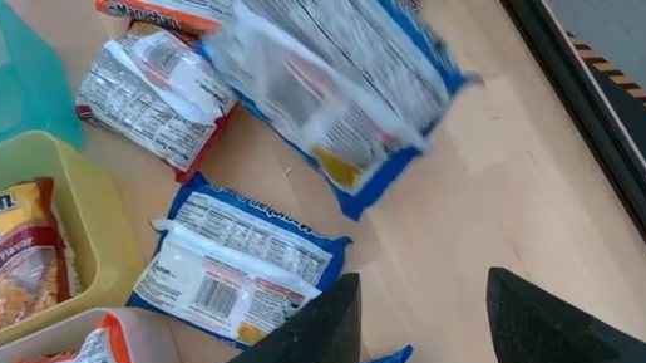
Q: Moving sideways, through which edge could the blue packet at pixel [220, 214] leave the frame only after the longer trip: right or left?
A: right
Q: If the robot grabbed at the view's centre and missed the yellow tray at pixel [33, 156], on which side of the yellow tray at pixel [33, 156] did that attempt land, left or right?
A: right
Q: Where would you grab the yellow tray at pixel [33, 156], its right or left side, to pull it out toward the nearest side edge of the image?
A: left
